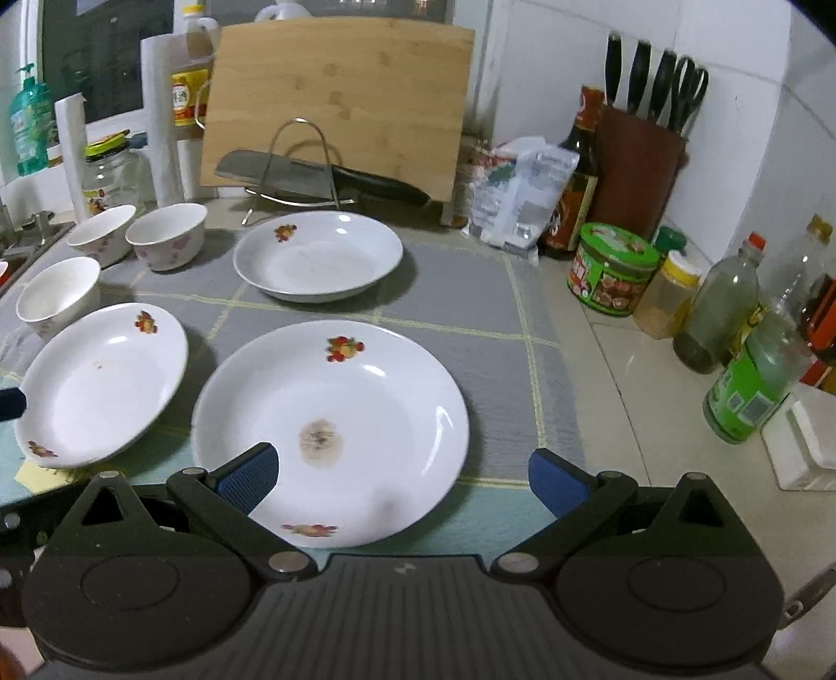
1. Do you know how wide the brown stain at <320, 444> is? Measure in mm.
29
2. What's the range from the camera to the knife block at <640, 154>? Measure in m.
0.376
